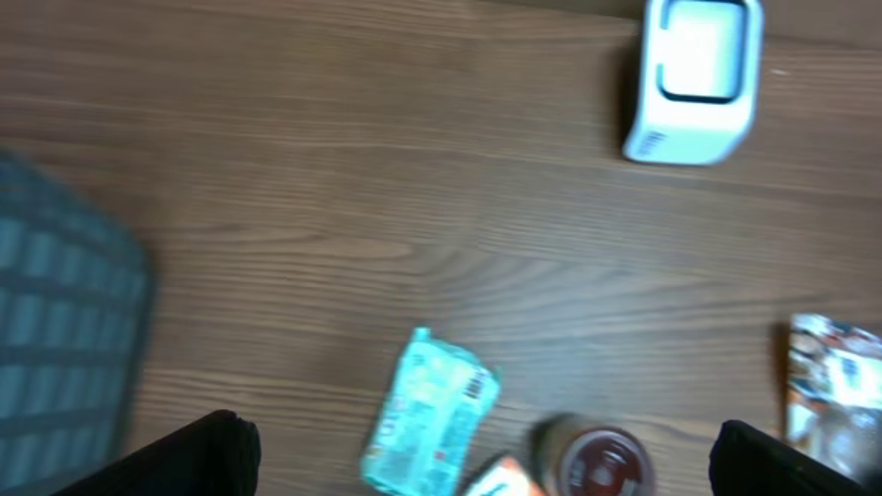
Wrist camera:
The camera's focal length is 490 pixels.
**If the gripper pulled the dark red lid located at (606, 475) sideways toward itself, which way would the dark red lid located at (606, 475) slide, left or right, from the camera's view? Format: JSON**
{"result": "left"}

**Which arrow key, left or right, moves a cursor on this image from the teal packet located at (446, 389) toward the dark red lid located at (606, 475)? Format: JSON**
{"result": "right"}

